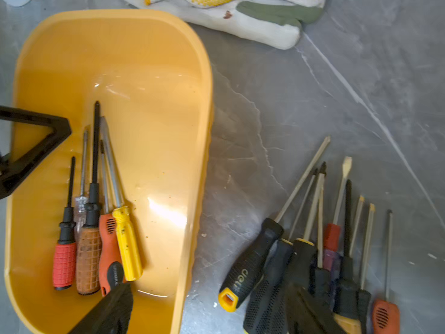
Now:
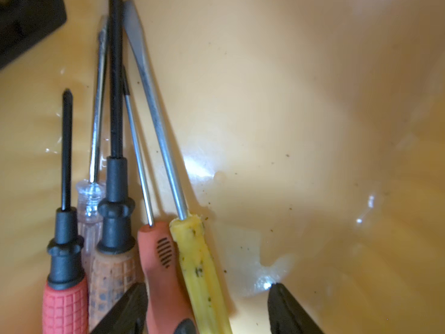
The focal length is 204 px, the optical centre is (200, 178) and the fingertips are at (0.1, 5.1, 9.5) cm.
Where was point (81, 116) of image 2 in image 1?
[78, 167]
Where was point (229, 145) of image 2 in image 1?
[141, 171]
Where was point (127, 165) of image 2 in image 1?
[99, 187]
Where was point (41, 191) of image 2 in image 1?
[57, 200]
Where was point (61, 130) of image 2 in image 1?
[70, 173]
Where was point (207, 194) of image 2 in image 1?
[133, 196]
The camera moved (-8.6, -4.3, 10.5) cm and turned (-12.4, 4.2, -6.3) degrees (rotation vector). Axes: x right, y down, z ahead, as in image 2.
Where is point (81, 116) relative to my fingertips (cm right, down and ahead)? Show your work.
Match in image 1: (78, 167)
Lens distortion: small
Corrected for the turn = (78, 167) rotated by (12.4, -4.2, 6.3) degrees = (55, 104)
Shift in x = 55 - 81 = -26 px
Pixels from centre = 55 - 200 = -145 px
Depth = (focal length * move right - pixels from centre * move ahead) / shift = (204 * (-8.6) - (-145) * 10.5) / (-26) = (-1754.4 - (-1522.5)) / (-26) = -231.9 / (-26) = 8.9 cm
Right of the camera ≈ -5.2 cm
Down from the camera ≈ -2.5 cm
Offset = (right, down, depth) - fingertips = (-5.2, -2.5, 8.9) - (0.1, 5.1, 9.5) = (-5.3, -7.6, -0.6) cm
If I closed now, would that point be between the fingertips? no
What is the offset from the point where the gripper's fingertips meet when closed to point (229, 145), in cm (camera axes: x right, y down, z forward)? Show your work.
Match in image 1: (141, 171)
Lens distortion: small
Corrected for the turn = (141, 171) rotated by (12.4, -4.2, 6.3) degrees = (126, 117)
Shift in x = 126 - 229 = -103 px
Pixels from centre = 126 - 200 = -74 px
Depth = (focal length * move right - pixels from centre * move ahead) / shift = (204 * (-8.6) - (-74) * 10.5) / (-103) = (-1754.4 - (-777)) / (-103) = -977.4 / (-103) = 9.5 cm
Right of the camera = (x - centre x) * depth / focal length = (229 - 200) * 9.5 / 204 = 1.4 cm
Down from the camera = (y - centre y) * depth / focal length = (145 - 178) * 9.5 / 204 = -1.5 cm
Offset = (right, down, depth) - fingertips = (1.4, -1.5, 9.5) - (0.1, 5.1, 9.5) = (1.3, -6.6, 0.0) cm
If I closed now, would that point be between the fingertips? no
